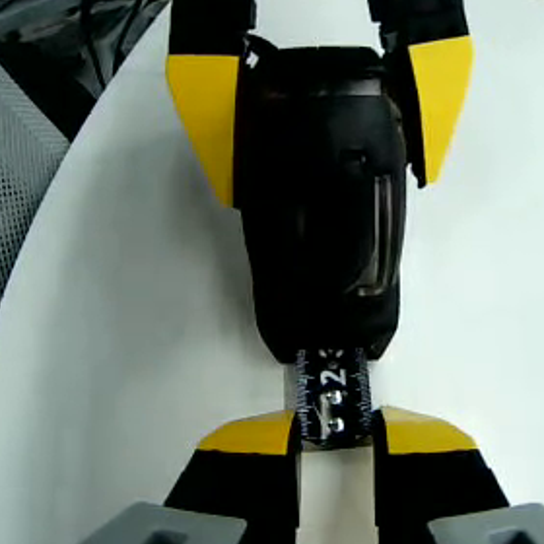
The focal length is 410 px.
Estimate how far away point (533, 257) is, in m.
0.165
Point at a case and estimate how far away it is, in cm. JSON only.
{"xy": [321, 220], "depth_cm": 9.7}
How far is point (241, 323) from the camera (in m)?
0.149
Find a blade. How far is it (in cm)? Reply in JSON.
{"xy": [333, 399], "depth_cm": 12.0}
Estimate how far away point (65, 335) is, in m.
0.143
